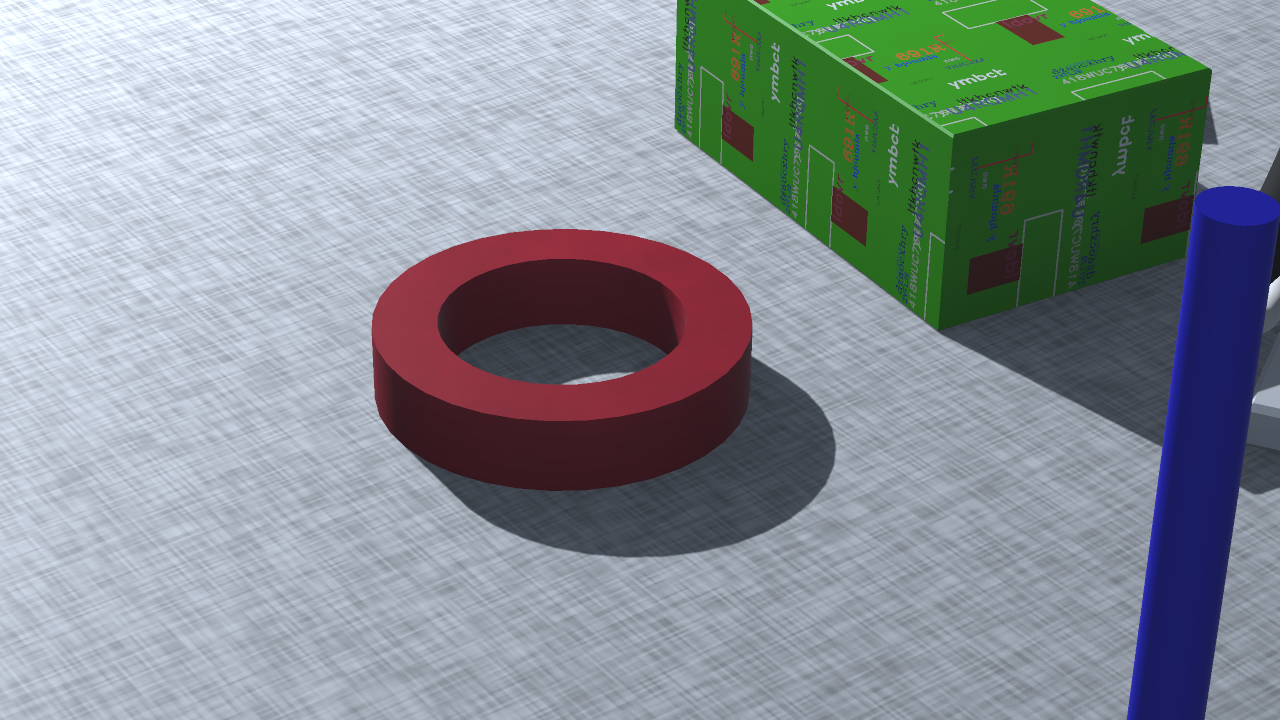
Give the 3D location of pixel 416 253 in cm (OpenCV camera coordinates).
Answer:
(-7.5, -3.6, 90.6)

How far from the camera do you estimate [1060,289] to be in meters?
0.884

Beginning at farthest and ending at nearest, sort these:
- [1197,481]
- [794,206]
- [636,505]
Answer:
[794,206], [636,505], [1197,481]

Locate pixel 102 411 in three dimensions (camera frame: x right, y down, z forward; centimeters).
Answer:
(-16.3, 1.6, 81.9)

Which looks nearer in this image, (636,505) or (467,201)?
(636,505)

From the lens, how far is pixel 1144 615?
0.554 meters

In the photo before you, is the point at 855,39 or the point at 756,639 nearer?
the point at 756,639

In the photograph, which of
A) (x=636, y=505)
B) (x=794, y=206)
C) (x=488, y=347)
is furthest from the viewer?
(x=794, y=206)

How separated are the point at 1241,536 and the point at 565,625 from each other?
0.196 m

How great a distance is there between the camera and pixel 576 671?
71.2cm

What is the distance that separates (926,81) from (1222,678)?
0.777 feet

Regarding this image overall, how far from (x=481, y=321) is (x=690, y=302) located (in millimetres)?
70

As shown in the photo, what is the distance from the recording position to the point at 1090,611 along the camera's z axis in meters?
0.737

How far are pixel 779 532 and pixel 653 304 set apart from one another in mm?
110

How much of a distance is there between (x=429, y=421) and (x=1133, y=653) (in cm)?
21.3

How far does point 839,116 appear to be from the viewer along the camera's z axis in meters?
0.884

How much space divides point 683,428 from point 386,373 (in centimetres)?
9.0

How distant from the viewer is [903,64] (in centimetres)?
87.3

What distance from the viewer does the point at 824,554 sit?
0.759 meters

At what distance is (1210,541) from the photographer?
53.7cm

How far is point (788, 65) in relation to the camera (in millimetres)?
904

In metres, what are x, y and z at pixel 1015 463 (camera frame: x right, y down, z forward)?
(0.111, 0.031, 0.800)

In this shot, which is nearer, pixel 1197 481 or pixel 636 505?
pixel 1197 481
